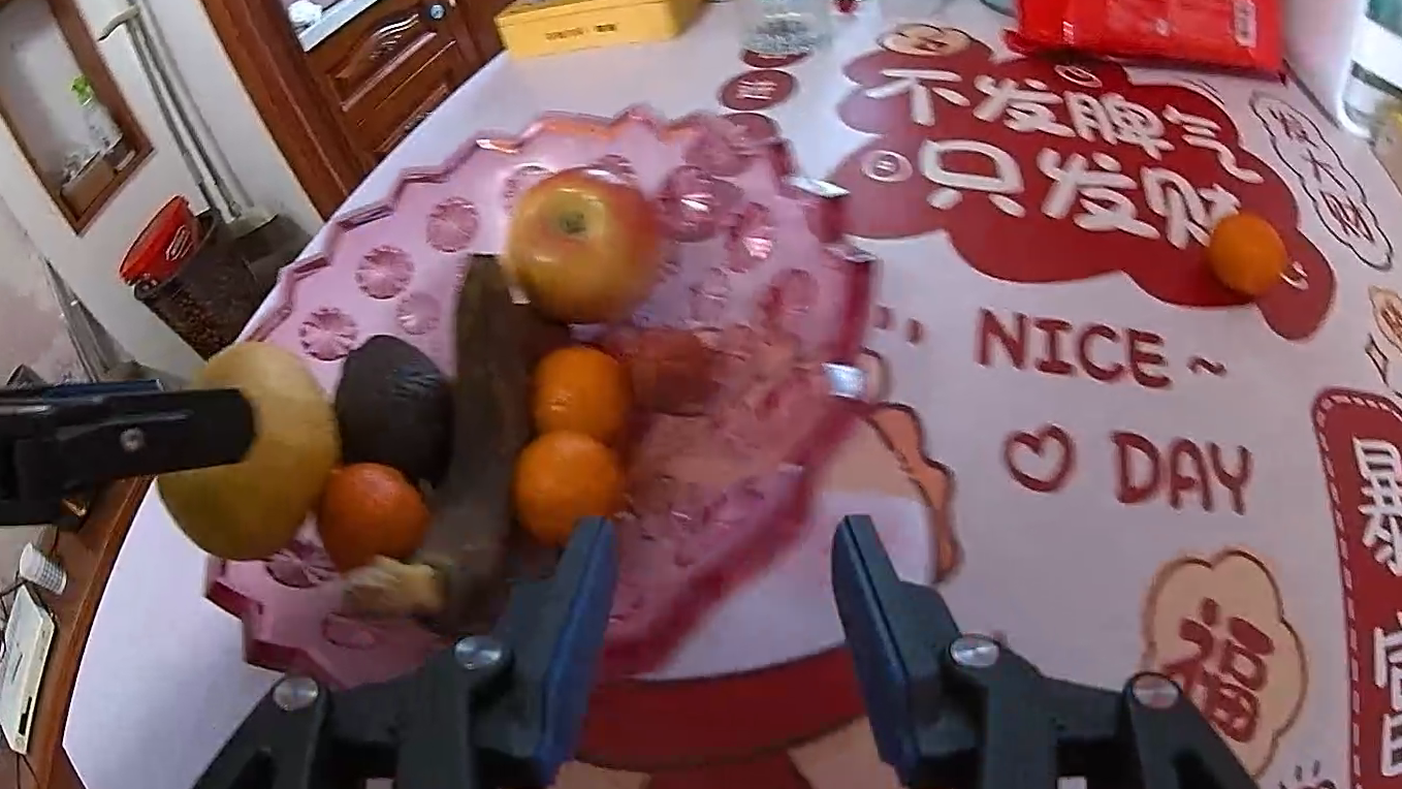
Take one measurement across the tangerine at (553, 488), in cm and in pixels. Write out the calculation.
Physical size ≈ 3.8 cm
Edge pixels: (515, 511), (614, 453)
Size in pixels = √((614 - 515)² + (511 - 453)²) = 115 px
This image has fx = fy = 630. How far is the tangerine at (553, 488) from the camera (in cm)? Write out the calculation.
Depth = focal length · physical size / size in pixels = 630 · 3.8 / 115 = 20.8 cm
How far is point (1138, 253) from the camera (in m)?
0.271
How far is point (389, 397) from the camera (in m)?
0.209
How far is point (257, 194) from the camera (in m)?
1.081
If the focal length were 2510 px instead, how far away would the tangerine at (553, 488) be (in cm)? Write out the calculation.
Depth = focal length · physical size / size in pixels = 2510 · 3.8 / 115 = 82.9 cm
